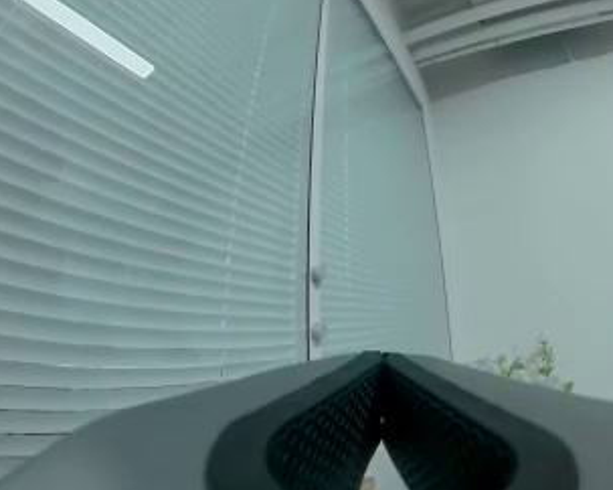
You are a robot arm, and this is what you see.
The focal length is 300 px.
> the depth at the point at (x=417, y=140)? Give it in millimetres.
1422
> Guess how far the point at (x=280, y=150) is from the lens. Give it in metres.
0.568
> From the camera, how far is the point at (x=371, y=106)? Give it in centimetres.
96.9
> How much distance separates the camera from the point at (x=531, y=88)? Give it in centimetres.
147.5
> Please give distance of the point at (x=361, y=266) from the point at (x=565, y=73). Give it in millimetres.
2031
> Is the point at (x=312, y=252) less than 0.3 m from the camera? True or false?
False.
